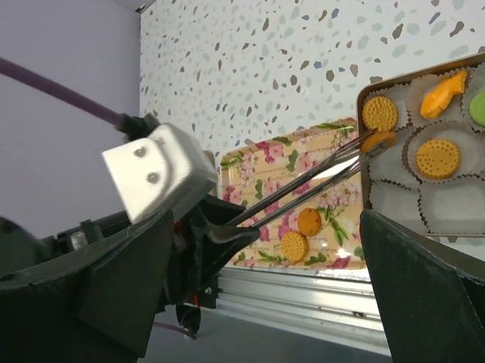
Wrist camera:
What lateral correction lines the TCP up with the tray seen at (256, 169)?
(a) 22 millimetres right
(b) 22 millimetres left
b
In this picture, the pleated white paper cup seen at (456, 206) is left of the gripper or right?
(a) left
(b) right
b
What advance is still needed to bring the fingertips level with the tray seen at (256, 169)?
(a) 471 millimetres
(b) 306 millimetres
b
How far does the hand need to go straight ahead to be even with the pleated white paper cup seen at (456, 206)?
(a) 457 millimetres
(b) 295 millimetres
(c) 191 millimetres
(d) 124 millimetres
d
